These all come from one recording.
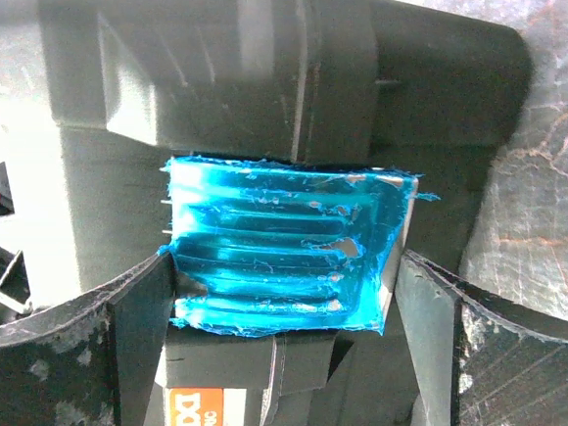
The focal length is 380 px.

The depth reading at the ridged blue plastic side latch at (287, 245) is 0.132 m.
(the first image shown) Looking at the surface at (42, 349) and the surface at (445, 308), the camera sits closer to the surface at (42, 349).
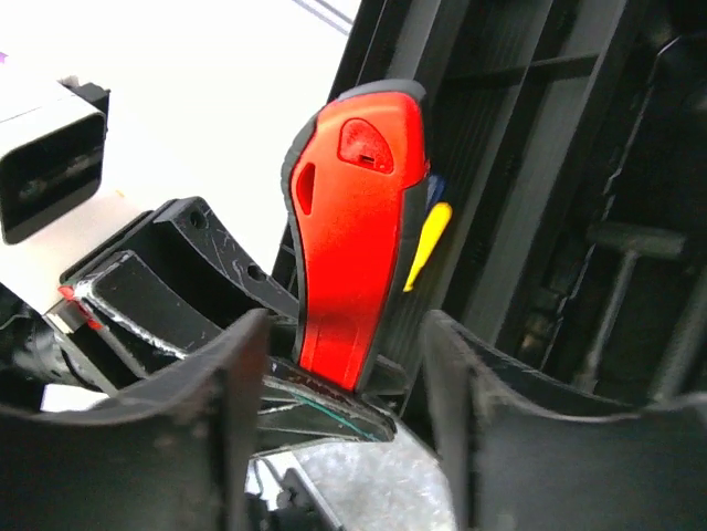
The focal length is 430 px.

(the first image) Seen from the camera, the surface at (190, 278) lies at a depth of 0.136 m.
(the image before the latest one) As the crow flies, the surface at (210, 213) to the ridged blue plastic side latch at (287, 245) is 0.028 m.
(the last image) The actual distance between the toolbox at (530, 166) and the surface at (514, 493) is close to 0.287 m.
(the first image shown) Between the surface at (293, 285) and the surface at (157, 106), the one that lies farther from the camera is the surface at (293, 285).
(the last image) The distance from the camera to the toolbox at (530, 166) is 0.313 m.
